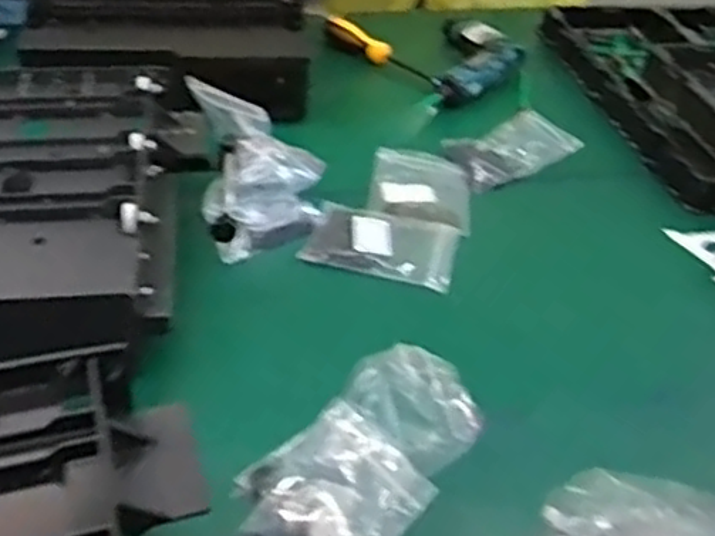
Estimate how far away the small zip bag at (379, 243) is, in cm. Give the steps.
Opposite edges: (307, 237), (453, 270)
Real size: about 13.8 cm
Apparent size = sqrt((453 - 307)^2 + (270 - 237)^2) = 150 px
Focal length: about 880 px
Depth = focal length * real size / apparent size = 880 * 13.8 / 150 = 81.0 cm
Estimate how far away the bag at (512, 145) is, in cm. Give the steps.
Opposite edges: (470, 182), (580, 140)
Real size: about 12.9 cm
Apparent size = sqrt((580 - 470)^2 + (182 - 140)^2) = 118 px
Depth = focal length * real size / apparent size = 880 * 12.9 / 118 = 96.2 cm
